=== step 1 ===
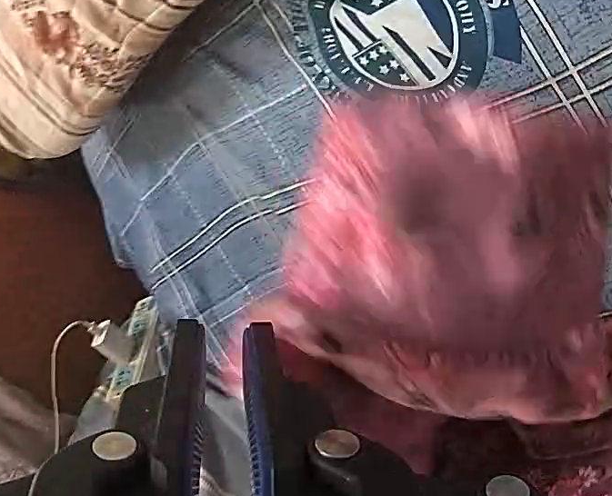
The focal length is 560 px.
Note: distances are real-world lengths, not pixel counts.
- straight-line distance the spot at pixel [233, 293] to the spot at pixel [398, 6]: 351 millimetres
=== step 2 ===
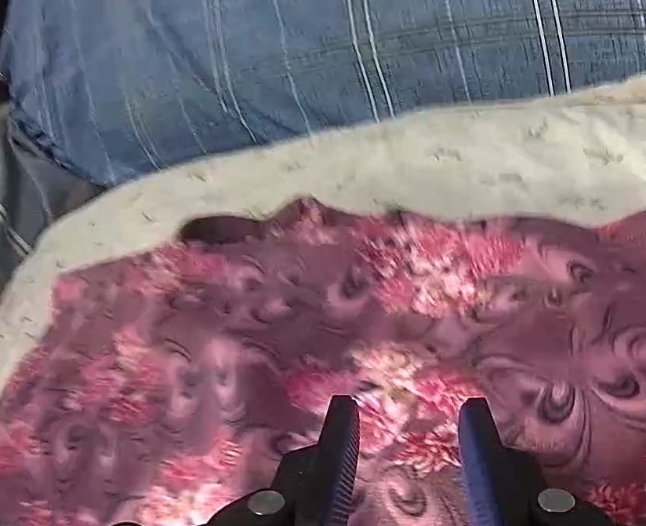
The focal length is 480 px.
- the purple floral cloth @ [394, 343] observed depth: 186 millimetres
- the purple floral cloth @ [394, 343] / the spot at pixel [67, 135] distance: 591 millimetres
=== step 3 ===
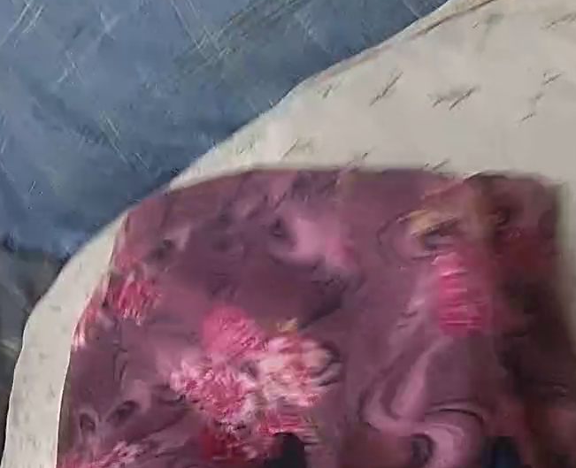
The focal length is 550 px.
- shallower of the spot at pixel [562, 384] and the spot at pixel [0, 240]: the spot at pixel [562, 384]
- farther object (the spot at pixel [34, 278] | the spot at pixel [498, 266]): the spot at pixel [34, 278]
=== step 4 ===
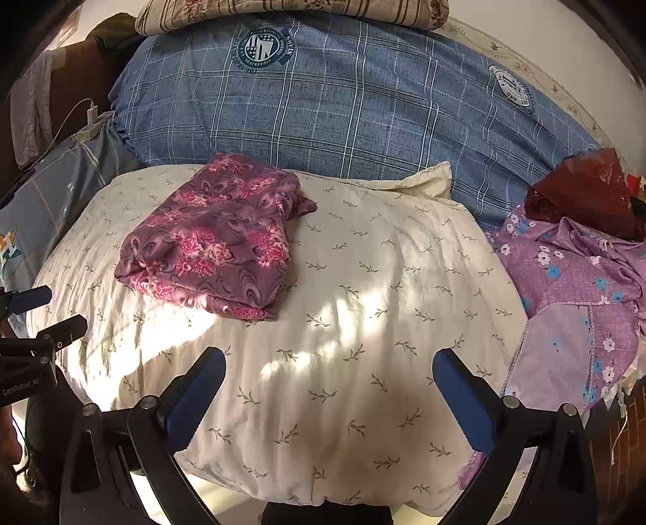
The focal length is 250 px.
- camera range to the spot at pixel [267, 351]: 225 millimetres
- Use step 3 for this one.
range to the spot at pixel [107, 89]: 495 millimetres
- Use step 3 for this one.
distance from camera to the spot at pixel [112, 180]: 559 millimetres
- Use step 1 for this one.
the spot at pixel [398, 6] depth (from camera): 317 millimetres
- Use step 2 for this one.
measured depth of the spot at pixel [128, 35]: 496 millimetres
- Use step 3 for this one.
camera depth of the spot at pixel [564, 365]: 132 millimetres
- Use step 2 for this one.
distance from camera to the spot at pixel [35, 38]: 556 millimetres
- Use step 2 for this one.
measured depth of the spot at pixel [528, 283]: 178 millimetres
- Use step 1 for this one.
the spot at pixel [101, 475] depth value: 69 millimetres
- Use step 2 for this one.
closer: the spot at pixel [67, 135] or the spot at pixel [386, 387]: the spot at pixel [386, 387]
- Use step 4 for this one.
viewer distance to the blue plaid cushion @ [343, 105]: 436 millimetres
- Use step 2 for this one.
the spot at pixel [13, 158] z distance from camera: 589 millimetres
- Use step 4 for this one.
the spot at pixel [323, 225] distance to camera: 374 millimetres
